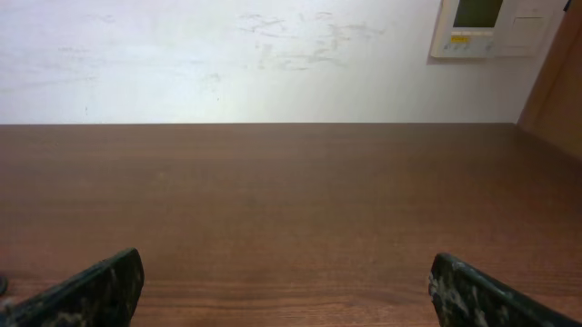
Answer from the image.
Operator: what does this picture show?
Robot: a mostly bare brown wood-grain surface in front of a scuffed white one, with a pale control unit at the top right and two dark gripper fingers at the bottom.
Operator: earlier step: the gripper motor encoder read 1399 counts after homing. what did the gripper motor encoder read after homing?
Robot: 1399 counts
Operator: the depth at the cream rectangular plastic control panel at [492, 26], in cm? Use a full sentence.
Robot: In camera coordinates, the cream rectangular plastic control panel at [492, 26] has a depth of 54.1 cm.
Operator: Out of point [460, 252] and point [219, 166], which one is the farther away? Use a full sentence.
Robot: From the camera's viewpoint, the farther of point [460, 252] and point [219, 166] is point [219, 166].
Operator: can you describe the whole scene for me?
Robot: a brown wood-grain surface fills most of the view, with a scuffed white surface behind it. a pale control unit with a dark screen is at the top right, next to a brown strip along the right edge. two dark gripper fingers poke in from the bottom corners, and a bit of something dark shows at the left edge.
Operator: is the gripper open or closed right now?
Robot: it's open, with its two fingers spread wide apart.
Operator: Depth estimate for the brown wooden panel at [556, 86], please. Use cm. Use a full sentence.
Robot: Judging by eye, the brown wooden panel at [556, 86] is 56.7 cm from the camera.
